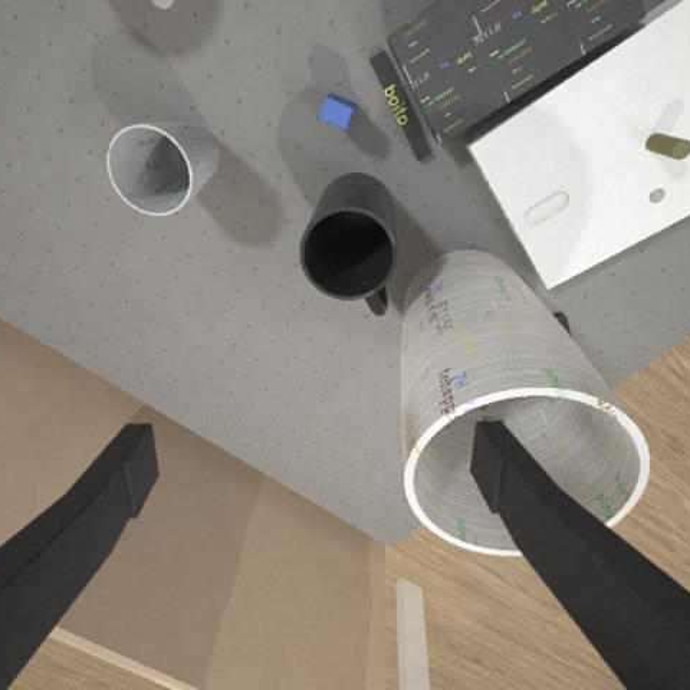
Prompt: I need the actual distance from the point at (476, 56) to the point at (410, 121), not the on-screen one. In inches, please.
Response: 2.6 inches.

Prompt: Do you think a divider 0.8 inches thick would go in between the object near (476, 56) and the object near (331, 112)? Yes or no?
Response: Yes.

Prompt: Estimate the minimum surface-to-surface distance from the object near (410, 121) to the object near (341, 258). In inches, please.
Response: 1.3 inches.

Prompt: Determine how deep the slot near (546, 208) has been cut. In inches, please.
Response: 0.2 inches.

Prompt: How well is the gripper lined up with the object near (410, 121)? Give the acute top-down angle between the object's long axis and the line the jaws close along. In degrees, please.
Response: 58 deg.

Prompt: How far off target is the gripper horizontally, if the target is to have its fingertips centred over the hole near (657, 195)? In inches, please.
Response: 8.9 inches.

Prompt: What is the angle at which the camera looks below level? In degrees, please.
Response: 59 deg.

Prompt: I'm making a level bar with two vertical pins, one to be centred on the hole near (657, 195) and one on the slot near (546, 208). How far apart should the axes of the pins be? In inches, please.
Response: 3.1 inches.

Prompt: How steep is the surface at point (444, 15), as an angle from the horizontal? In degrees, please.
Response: 0 deg.

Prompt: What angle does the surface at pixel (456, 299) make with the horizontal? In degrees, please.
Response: 88 deg.

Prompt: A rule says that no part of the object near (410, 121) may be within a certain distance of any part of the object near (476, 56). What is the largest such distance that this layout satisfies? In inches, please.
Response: 0.2 inches.

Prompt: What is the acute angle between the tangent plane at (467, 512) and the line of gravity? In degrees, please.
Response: 0 deg.

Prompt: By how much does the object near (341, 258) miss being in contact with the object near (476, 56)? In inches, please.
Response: 2.1 inches.

